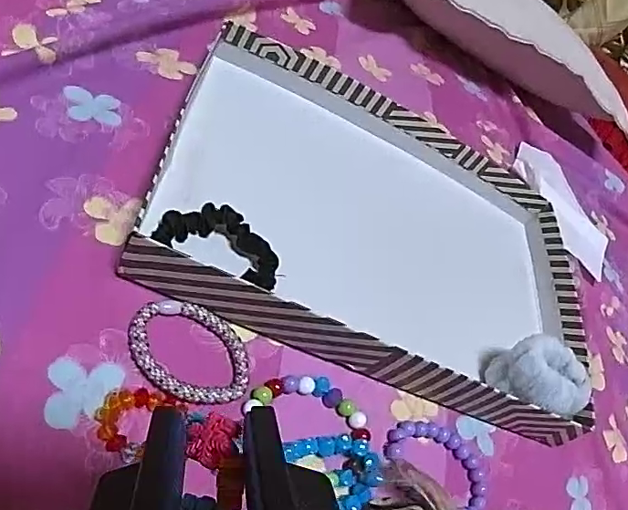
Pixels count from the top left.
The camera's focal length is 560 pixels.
The point at (515, 262) lies at roughly 18.6 inches from the camera.
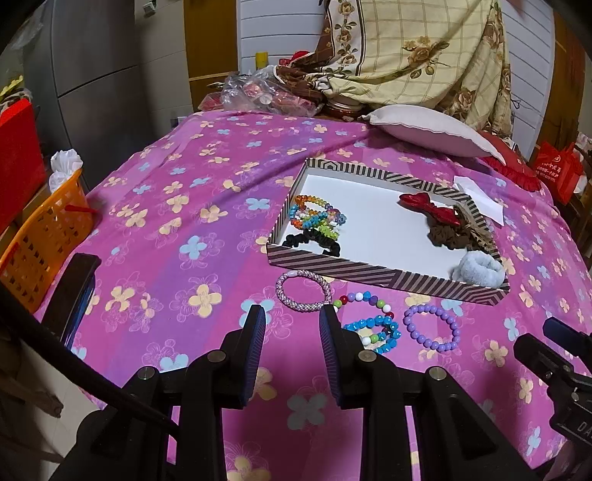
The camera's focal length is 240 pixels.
The point at (298, 92) lies at roughly 31.7 inches from the camera.
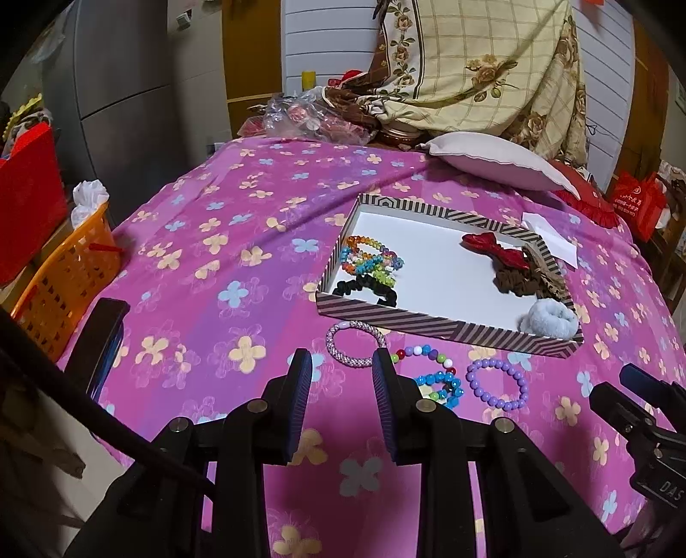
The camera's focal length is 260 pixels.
The point at (488, 230) lies at roughly 15.5 inches from the camera.
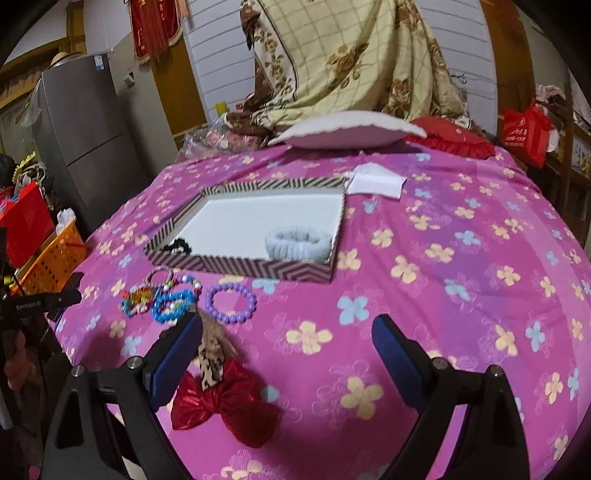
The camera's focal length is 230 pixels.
The point at (167, 365) lies at roughly 2.7 inches from the camera.
